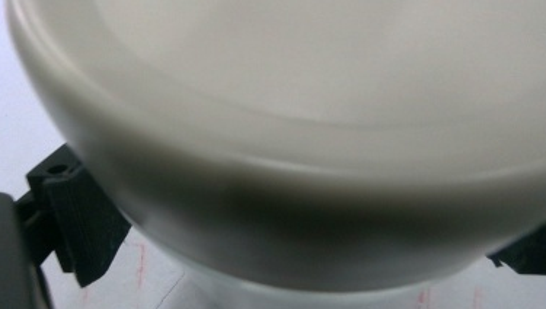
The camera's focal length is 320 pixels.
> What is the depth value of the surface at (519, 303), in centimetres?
14.1 cm
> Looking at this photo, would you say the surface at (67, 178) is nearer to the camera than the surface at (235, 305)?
yep
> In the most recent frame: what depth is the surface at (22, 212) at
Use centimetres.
6.8 cm
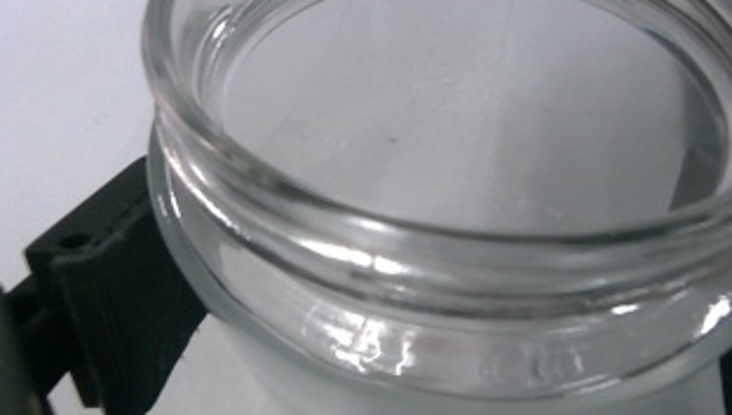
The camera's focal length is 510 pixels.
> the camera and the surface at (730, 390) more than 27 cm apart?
nope
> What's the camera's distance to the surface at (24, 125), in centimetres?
25.7 cm
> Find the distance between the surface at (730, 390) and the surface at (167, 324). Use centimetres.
19.6 cm
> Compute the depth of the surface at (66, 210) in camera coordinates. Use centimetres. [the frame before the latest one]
6.7 cm
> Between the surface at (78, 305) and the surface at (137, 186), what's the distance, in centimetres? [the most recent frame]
2.1 cm
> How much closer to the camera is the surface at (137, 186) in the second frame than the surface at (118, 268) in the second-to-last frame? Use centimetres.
5.8 cm
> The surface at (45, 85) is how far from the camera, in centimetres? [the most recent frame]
27.3 cm
